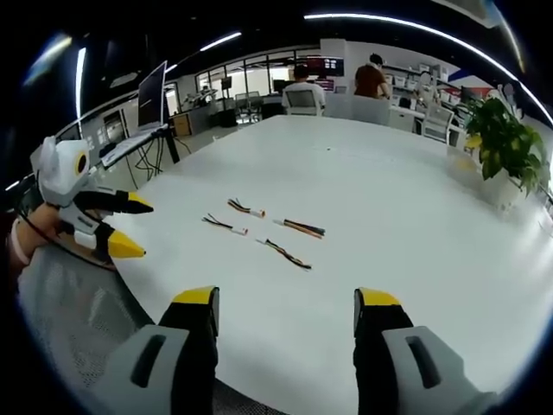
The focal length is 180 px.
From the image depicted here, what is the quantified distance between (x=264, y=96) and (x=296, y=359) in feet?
17.431

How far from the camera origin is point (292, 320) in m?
0.174

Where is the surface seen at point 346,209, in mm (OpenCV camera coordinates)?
(114, -1, 314)

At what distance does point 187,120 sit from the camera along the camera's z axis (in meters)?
3.996

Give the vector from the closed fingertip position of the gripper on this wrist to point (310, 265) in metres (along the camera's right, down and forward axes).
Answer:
(0.025, 0.018, 0.103)

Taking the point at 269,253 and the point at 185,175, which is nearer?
the point at 269,253

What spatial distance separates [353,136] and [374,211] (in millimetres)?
509

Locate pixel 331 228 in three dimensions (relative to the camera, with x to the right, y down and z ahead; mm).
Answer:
(77, 30, 281)

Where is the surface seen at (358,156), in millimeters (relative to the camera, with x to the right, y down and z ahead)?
(228, -161, 502)

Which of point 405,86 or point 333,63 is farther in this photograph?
point 405,86

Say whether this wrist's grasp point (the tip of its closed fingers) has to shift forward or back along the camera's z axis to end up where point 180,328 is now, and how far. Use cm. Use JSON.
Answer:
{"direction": "back", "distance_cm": 7.0}

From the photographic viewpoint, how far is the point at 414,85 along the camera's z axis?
3398 millimetres

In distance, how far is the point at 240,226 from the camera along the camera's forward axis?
29.9 cm

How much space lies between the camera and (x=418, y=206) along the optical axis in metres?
0.305

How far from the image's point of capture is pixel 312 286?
20.6 centimetres

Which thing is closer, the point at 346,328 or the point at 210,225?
the point at 346,328

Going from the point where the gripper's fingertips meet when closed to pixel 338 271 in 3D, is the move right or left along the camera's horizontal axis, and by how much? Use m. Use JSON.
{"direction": "right", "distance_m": 0.061}

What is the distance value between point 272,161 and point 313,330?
1.428ft

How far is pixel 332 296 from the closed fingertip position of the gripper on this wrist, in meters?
0.093

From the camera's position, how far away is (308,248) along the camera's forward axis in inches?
9.99

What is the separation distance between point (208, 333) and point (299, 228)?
9.10 inches

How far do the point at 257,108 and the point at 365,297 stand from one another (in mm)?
5745

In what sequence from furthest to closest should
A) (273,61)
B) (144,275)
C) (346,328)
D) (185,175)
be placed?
(273,61)
(185,175)
(144,275)
(346,328)

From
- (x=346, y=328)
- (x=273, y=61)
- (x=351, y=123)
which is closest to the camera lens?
(x=346, y=328)

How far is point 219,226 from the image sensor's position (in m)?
0.303

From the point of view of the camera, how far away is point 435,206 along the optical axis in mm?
299

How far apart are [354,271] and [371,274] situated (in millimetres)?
25
